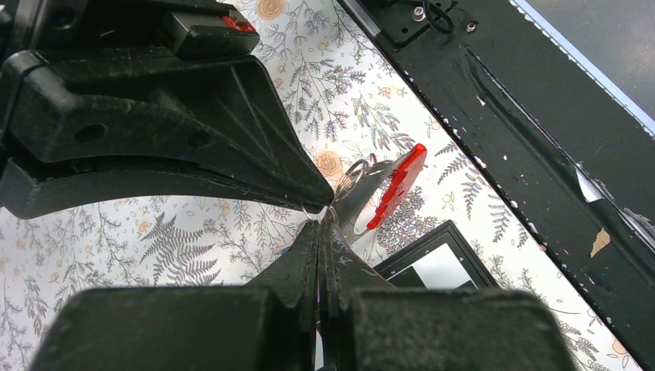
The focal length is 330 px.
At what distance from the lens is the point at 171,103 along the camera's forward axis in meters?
0.107

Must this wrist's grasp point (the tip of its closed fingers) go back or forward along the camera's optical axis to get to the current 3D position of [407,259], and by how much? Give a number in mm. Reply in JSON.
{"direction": "forward", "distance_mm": 149}

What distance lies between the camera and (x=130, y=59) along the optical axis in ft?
0.314

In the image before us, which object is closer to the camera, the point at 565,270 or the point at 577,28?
the point at 565,270

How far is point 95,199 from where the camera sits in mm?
110

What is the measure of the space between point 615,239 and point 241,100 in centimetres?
31.2

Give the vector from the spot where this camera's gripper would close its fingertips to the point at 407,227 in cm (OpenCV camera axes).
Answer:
(7.8, 1.9, 17.3)

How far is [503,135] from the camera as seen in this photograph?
1.010 ft

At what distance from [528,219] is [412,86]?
170mm

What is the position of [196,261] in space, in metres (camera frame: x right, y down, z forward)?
(-0.156, 0.085, 0.388)

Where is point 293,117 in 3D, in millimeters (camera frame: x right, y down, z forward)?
(-41, -82, 378)

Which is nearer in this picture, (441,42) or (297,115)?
(441,42)

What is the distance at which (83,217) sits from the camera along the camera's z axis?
453mm

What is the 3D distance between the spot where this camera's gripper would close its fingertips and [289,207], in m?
0.022

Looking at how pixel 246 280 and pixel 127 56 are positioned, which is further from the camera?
pixel 246 280

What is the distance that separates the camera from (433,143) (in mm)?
327

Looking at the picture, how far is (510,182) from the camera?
11.84 inches

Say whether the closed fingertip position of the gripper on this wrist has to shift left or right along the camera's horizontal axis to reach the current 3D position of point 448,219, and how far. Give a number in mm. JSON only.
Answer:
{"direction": "right", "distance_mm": 115}

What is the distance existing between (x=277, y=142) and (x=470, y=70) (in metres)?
0.252

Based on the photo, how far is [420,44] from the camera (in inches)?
13.53

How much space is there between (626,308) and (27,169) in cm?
37.5

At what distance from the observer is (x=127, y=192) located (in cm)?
11.7

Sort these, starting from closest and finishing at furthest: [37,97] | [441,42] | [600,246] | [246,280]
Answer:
[37,97] → [600,246] → [441,42] → [246,280]

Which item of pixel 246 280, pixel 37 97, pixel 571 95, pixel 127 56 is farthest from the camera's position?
pixel 246 280

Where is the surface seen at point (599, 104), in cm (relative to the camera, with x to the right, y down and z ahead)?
(23.6, -7.3, 28.6)

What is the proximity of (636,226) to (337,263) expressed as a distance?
0.300m

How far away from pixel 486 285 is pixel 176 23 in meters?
0.283
